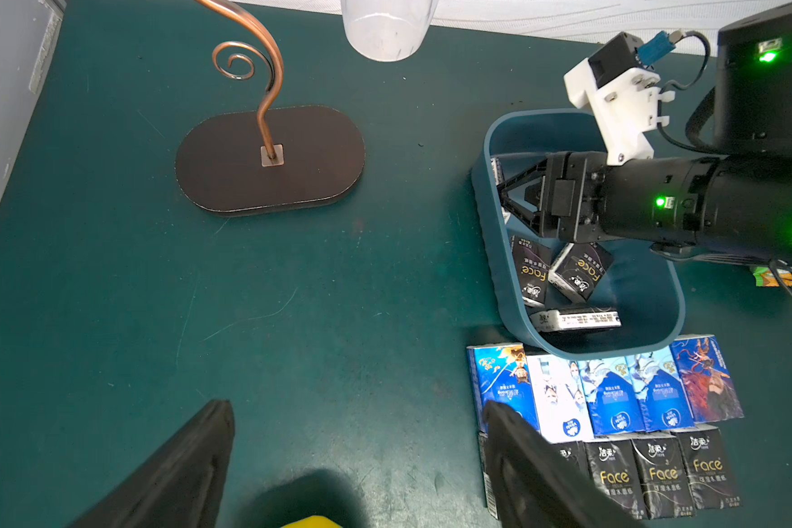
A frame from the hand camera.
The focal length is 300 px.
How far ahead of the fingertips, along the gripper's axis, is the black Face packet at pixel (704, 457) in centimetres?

About 11.2 centimeters.

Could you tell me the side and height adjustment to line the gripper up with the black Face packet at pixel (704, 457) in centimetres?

Move the gripper 33.2 centimeters to the right and 21.0 centimeters down.

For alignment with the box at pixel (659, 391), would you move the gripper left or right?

I'd say right.

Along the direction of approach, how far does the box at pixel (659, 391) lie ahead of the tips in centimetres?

Around 14.4 centimeters to go.

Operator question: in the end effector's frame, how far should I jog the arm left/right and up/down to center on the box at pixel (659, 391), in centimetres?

Aligning the claw with the box at pixel (659, 391) in the gripper's frame takes 29.6 centimeters to the right and 16.3 centimeters down.

